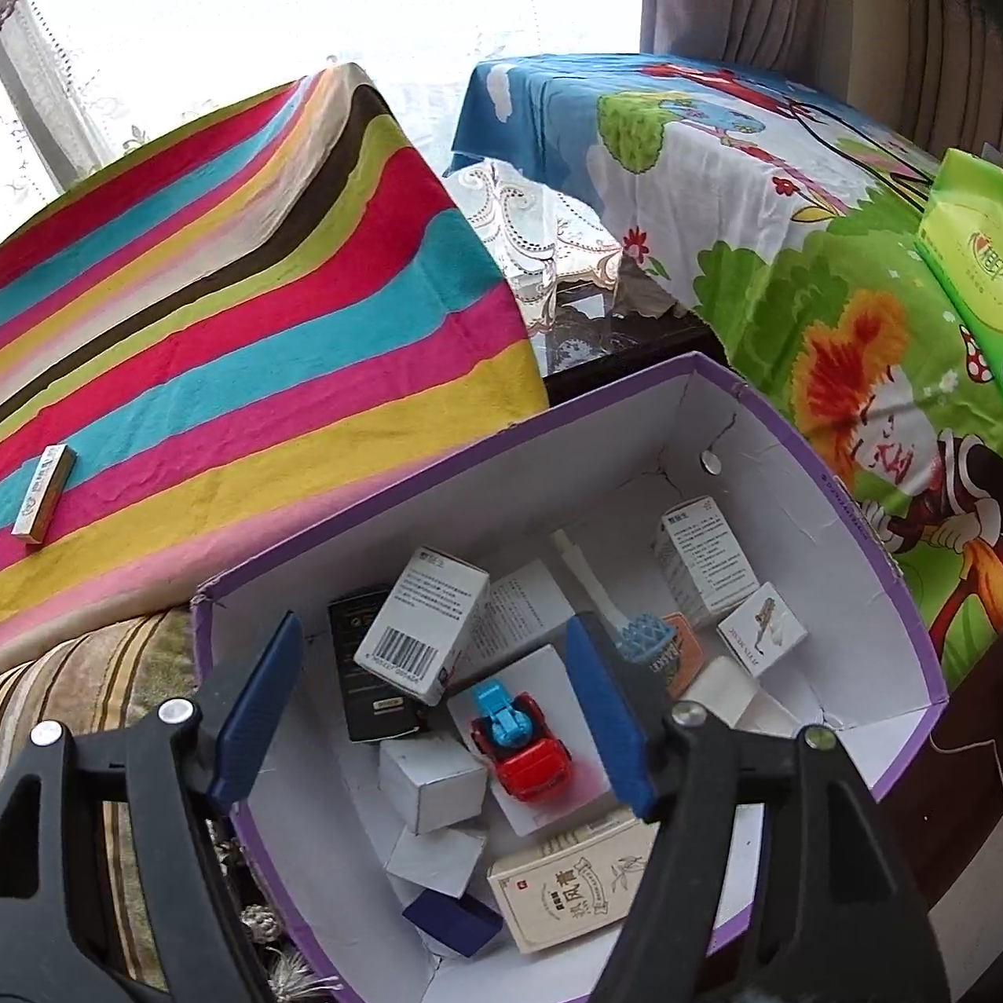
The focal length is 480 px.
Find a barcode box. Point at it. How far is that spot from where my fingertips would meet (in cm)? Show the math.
Where the fingertips would meet: pixel (439, 622), depth ~ 12.9 cm
Barcode box: pixel (427, 637), depth ~ 21.5 cm
Ahead = object depth - fingertip depth = 21.5 - 12.9 = 8.6 cm
Right of the fingertips ~ -0.5 cm
Down from the fingertips ~ 3.2 cm
Total distance = sqrt(ahead**2 + right**2 + down**2) = sqrt(8.6**2 + (-0.5)**2 + 3.2**2) = 9.2 cm
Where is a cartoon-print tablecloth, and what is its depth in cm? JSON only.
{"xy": [741, 158], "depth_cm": 19.7}
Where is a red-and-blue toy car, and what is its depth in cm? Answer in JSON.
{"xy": [518, 739], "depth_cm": 19.6}
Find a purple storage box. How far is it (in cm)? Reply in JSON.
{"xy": [843, 503], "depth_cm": 17.4}
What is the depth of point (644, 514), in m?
0.309
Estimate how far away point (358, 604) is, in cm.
27.0
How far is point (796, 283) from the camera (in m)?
0.202
